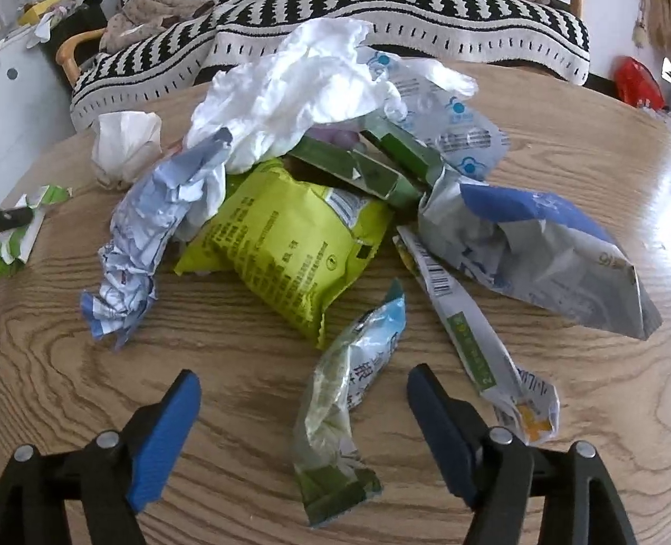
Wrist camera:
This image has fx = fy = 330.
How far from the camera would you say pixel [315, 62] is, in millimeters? 126 millimeters.
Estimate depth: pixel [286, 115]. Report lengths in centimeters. 12.6 centimeters.
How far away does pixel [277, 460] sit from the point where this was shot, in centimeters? 11.1 centimeters.
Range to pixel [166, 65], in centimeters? 66.2 centimeters.
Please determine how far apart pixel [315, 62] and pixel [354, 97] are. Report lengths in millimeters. 26 millimeters.
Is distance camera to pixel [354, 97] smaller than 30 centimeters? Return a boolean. True
